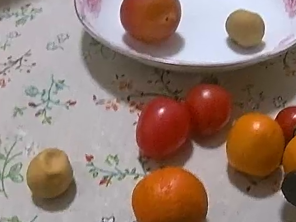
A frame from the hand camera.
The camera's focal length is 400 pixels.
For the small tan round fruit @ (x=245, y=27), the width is 1 inch.
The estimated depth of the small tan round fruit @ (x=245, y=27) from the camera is 10 inches.
